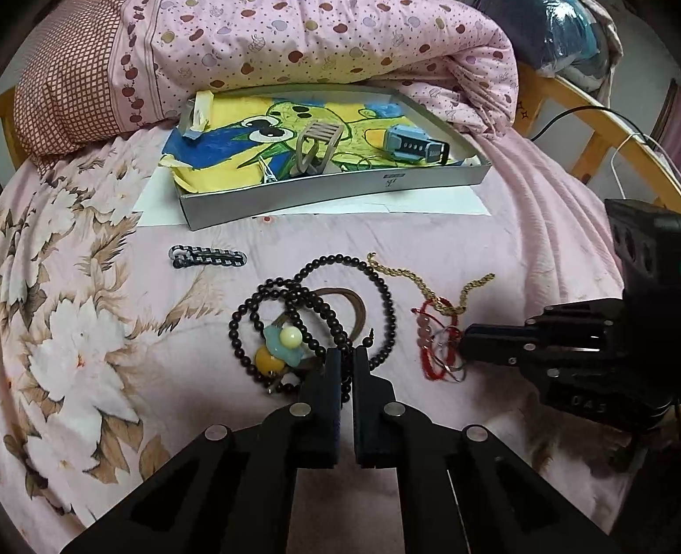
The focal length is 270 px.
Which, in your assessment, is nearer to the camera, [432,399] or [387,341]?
[432,399]

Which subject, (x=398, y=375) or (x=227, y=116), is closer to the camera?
(x=398, y=375)

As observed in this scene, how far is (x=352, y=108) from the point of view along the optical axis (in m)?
0.372

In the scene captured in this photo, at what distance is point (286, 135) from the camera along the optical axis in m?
0.292

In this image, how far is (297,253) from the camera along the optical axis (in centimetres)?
19.2

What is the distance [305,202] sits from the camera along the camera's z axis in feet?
0.728

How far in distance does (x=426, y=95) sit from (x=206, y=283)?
0.467 m

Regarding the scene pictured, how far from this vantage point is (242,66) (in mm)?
251

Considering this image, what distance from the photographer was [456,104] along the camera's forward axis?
0.395m

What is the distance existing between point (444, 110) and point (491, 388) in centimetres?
44.9

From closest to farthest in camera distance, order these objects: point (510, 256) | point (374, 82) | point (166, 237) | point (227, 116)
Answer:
1. point (166, 237)
2. point (510, 256)
3. point (227, 116)
4. point (374, 82)

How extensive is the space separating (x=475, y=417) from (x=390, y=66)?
0.446m

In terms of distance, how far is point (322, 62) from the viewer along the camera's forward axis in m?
0.280

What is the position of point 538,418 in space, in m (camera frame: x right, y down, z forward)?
(0.132, 0.092, 0.125)

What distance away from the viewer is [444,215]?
0.825ft

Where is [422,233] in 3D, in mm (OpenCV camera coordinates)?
(72, -39, 228)

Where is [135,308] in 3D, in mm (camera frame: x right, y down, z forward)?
(-136, 20, 141)

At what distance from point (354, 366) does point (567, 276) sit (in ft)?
0.866

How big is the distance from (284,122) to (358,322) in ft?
0.954

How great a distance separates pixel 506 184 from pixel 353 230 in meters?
0.262

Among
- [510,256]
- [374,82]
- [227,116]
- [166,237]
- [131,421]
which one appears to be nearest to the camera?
[131,421]

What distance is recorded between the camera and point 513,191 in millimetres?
303
